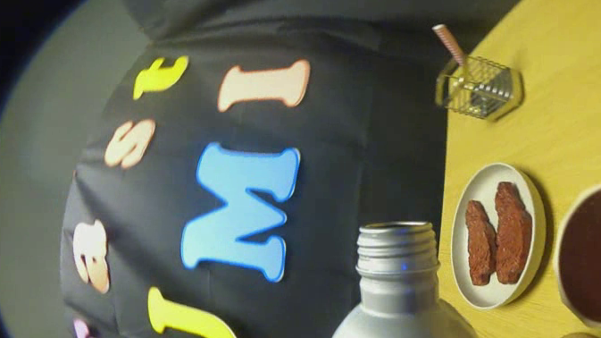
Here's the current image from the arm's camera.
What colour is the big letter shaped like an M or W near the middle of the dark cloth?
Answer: The big letter is blue.
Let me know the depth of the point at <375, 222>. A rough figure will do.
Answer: Around 63cm.
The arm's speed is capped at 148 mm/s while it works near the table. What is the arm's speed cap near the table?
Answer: 148 mm/s
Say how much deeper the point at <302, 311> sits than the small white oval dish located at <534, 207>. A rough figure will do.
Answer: Estimated 34cm.
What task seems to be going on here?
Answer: Unclear, perhaps handling tabletop items
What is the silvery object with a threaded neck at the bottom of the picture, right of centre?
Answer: An open metal bottle
